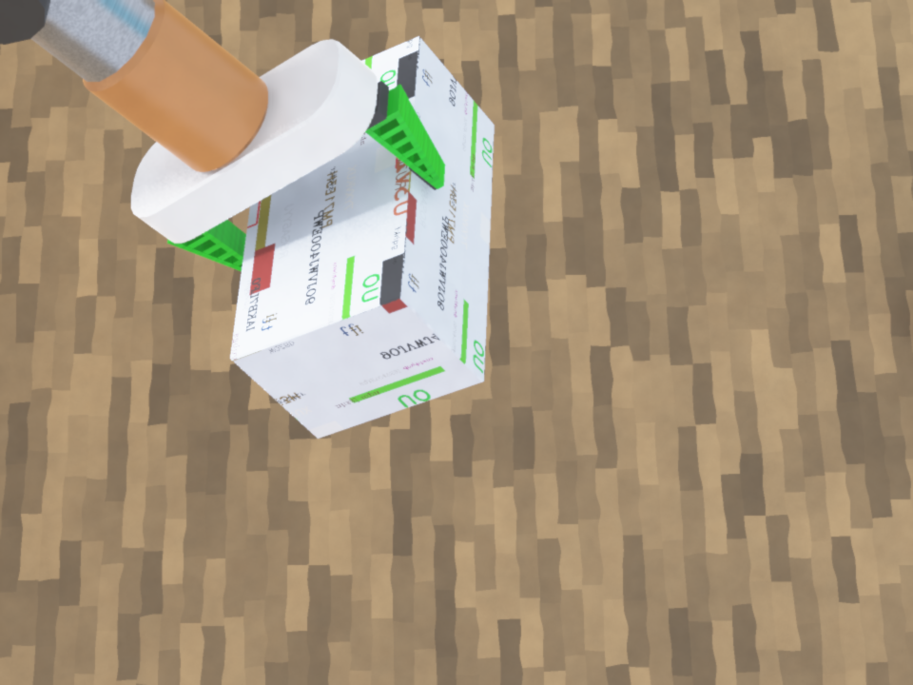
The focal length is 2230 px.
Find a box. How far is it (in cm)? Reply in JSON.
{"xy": [374, 266], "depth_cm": 96.2}
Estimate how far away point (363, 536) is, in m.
2.205
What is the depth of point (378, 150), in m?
1.007
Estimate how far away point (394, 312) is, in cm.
95.0
